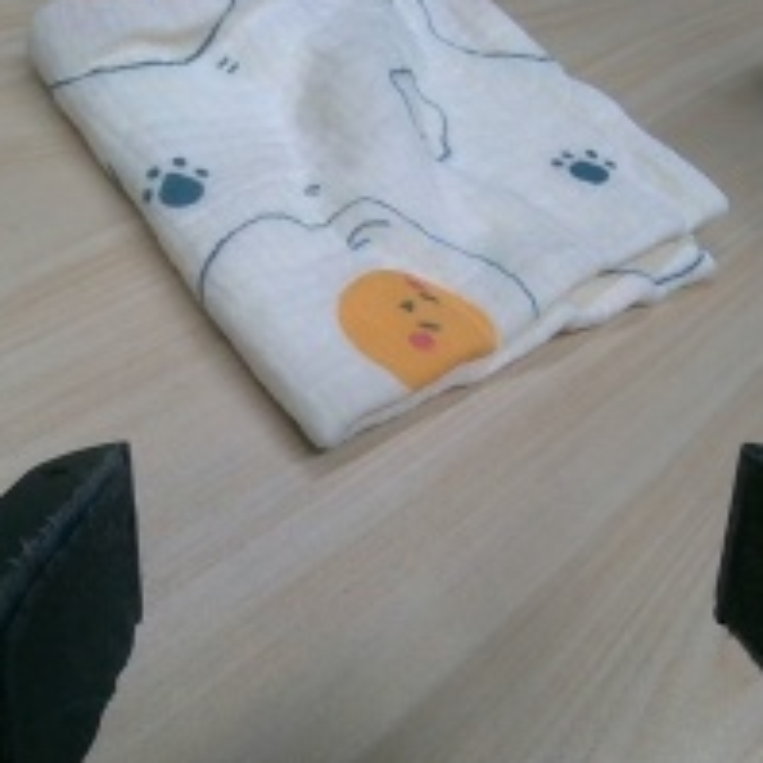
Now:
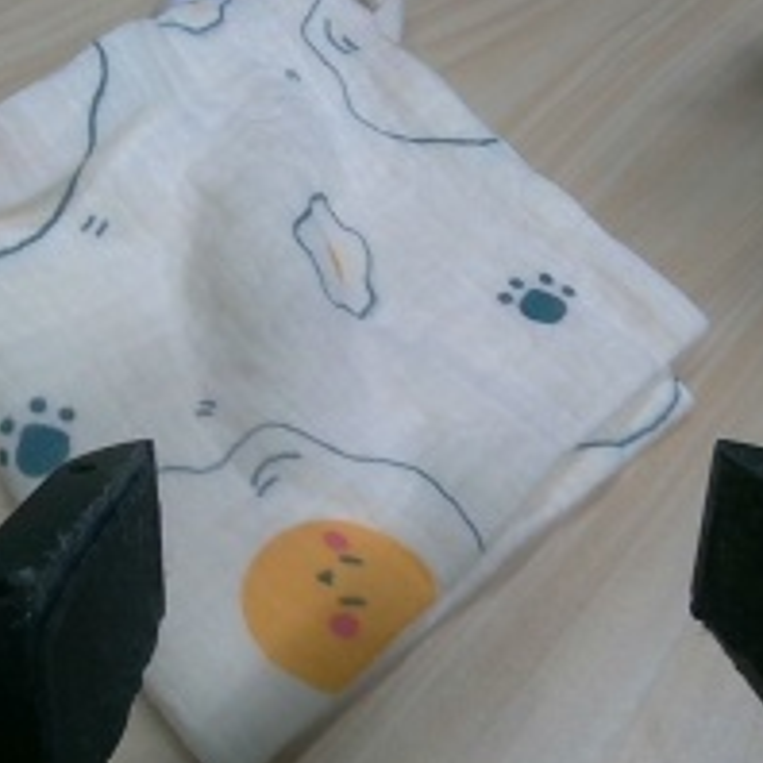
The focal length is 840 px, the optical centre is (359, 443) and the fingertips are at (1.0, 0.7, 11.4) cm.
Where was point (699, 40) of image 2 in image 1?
[715, 51]
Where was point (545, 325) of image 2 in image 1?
[590, 184]
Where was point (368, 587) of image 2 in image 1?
[442, 319]
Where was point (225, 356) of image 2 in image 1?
[329, 157]
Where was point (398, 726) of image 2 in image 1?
[461, 440]
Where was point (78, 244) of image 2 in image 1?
[214, 75]
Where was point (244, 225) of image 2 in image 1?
[351, 68]
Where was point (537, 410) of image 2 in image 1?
[584, 233]
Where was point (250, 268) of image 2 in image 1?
[355, 97]
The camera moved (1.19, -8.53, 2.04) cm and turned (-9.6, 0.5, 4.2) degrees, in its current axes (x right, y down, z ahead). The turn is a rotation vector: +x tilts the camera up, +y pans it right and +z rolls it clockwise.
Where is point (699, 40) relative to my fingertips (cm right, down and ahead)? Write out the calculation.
Same point in image 1: (715, 51)
Lens distortion: small
Corrected for the turn = (715, 51) rotated by (9.6, -0.5, -4.2) degrees = (705, -163)
Shift in y = -163 - 40 = -203 px
Pixels from centre = -163 - 443 = -606 px
Depth = (focal length * move down - pixels from centre * move ahead) / shift = (840 * (-8.53) - (-606) * 2.04) / (-203) = (-7165.2 - (-1236.24)) / (-203) = -5928.96 / (-203) = 29.2 cm
Right of the camera ~ 12.0 cm
Down from the camera ~ -14.2 cm
From the fingertips = (right, down, depth) - fingertips = (12.0, -14.2, 29.2) - (1.0, 0.7, 11.4) = (11.0, -14.9, 17.8) cm
Would closing now pinch that exact spot? no
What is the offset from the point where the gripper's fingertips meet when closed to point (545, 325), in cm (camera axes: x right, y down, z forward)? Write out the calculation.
Same point in image 1: (590, 184)
Lens distortion: small
Corrected for the turn = (590, 184) rotated by (9.6, -0.5, -4.2) degrees = (572, 3)
Shift in y = 3 - 325 = -322 px
Pixels from centre = 3 - 443 = -440 px
Depth = (focal length * move down - pixels from centre * move ahead) / shift = (840 * (-8.53) - (-440) * 2.04) / (-322) = (-7165.2 - (-897.6)) / (-322) = -6267.6 / (-322) = 19.5 cm
Right of the camera = (x - centre x) * depth / focal length = (545 - 359) * 19.5 / 840 = 4.3 cm
Down from the camera = (y - centre y) * depth / focal length = (325 - 443) * 19.5 / 840 = -2.7 cm
From the fingertips = (right, down, depth) - fingertips = (4.3, -2.7, 19.5) - (1.0, 0.7, 11.4) = (3.3, -3.4, 8.1) cm
Would closing now pinch that exact spot? no
